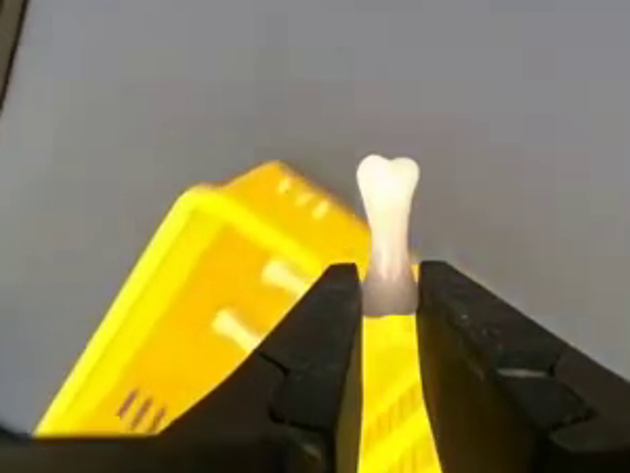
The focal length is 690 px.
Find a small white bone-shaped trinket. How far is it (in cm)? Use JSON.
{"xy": [389, 228], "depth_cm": 11.0}
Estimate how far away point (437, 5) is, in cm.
20.0
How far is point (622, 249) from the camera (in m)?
0.21
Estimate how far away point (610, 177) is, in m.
0.21
